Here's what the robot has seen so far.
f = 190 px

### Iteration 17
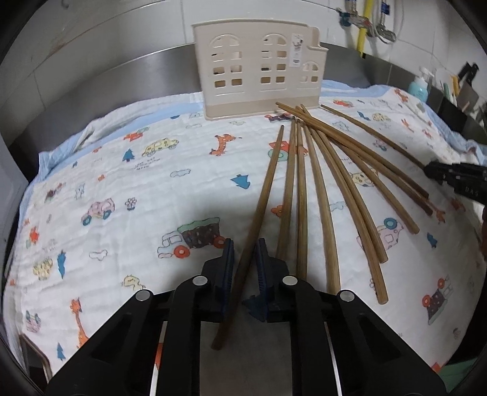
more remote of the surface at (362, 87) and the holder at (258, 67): The surface at (362, 87)
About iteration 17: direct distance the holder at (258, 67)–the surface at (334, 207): 19.4 cm
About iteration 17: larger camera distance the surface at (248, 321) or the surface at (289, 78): The surface at (289, 78)

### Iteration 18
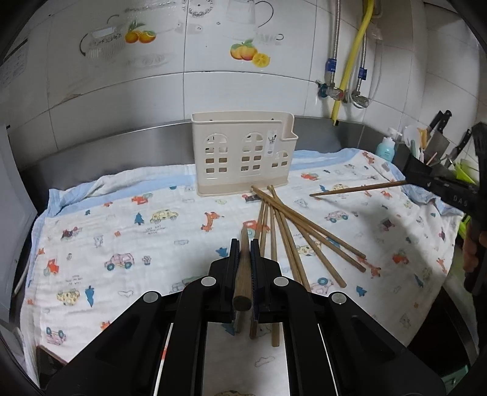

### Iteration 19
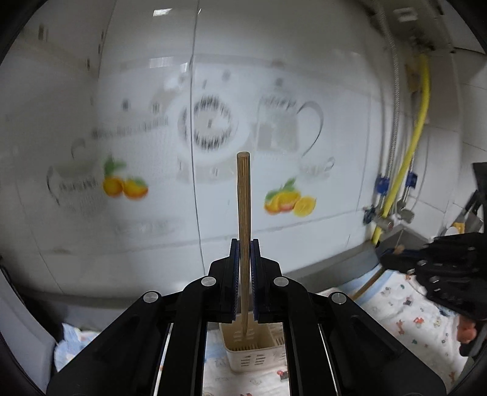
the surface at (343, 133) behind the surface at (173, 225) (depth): 3.8 cm
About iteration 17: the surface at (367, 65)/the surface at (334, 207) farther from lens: The surface at (367, 65)
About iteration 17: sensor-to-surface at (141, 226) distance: 14.1 cm
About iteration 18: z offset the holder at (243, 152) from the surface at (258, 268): 22.6 cm
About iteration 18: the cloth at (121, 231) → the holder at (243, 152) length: 24.8 cm
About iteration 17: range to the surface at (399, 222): 13.1 cm
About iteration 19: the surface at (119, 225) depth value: 21.7 cm
